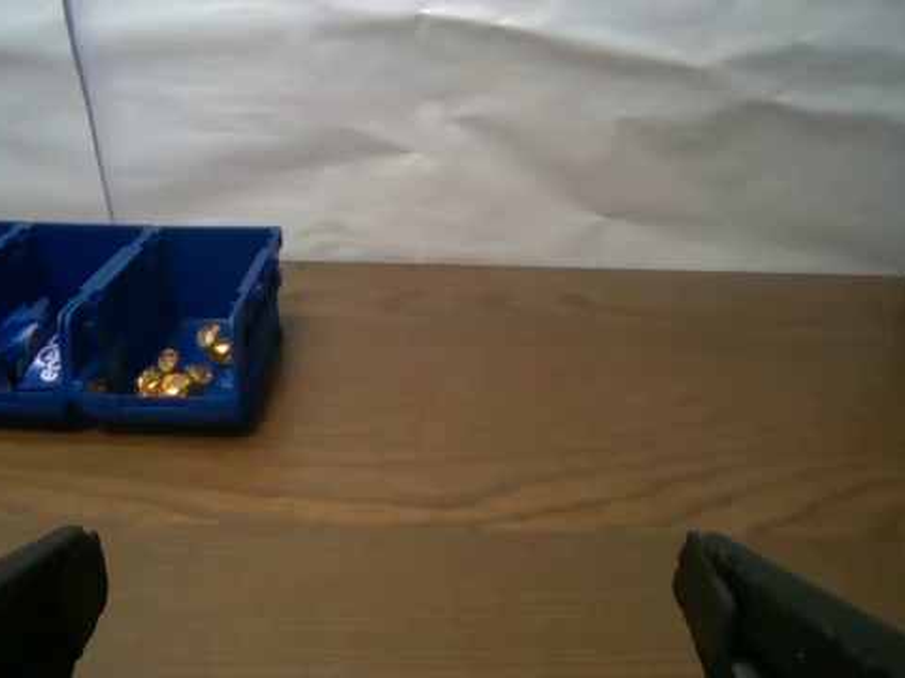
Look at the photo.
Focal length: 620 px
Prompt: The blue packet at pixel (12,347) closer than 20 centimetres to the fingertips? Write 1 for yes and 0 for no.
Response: 0

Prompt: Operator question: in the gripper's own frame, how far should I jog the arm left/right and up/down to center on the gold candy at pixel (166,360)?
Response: left 16.1 centimetres / down 13.4 centimetres

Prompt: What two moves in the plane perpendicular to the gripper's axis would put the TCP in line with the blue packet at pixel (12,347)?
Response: left 25.5 centimetres / down 11.7 centimetres

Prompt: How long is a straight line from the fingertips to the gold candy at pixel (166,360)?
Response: 35.5 centimetres

